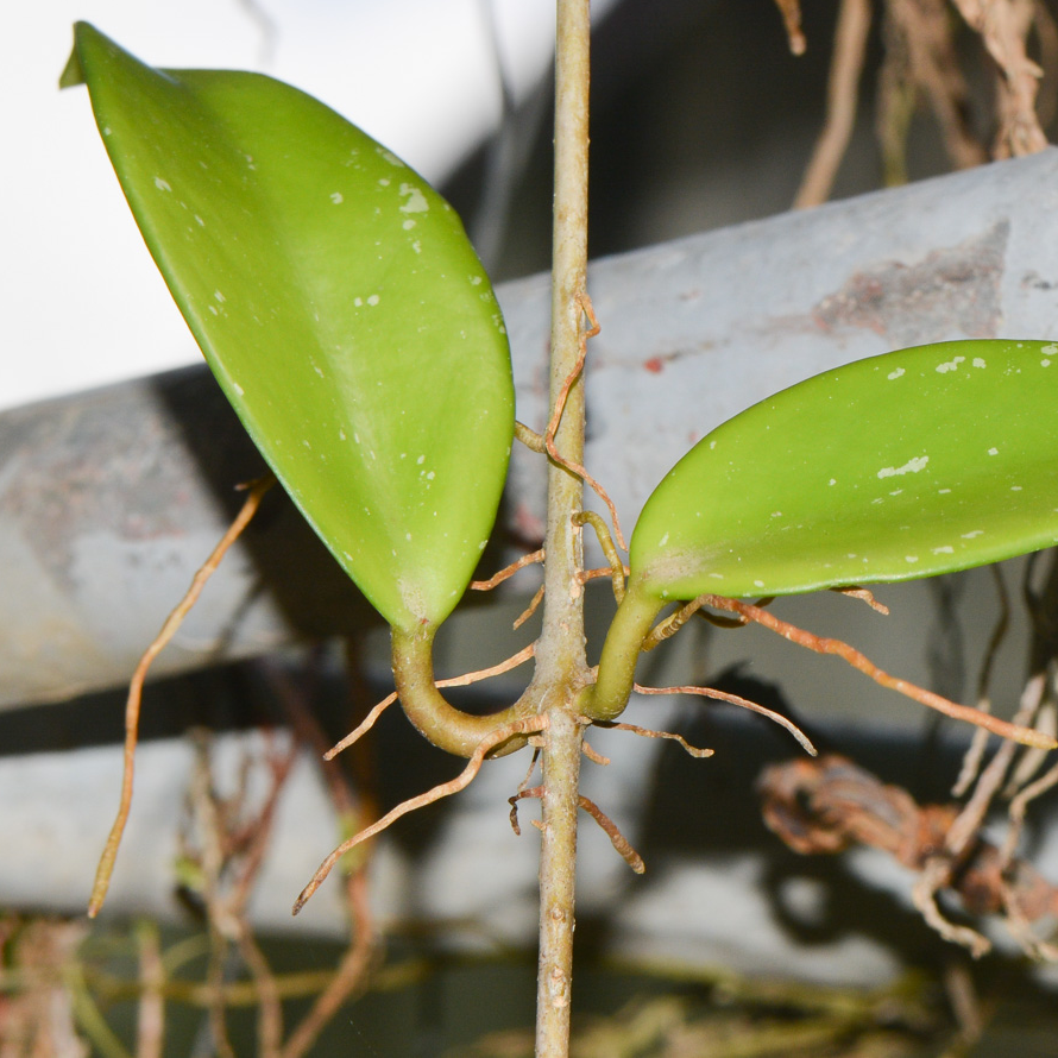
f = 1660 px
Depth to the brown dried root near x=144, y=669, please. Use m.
0.235 metres from the camera.
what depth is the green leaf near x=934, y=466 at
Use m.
The camera is 0.203 metres from the green leaf near x=934, y=466.
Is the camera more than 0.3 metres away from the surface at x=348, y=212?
No
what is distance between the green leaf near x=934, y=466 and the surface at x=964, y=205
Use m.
Estimated: 0.069 metres.
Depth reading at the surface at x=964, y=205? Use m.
Approximately 0.258 metres.
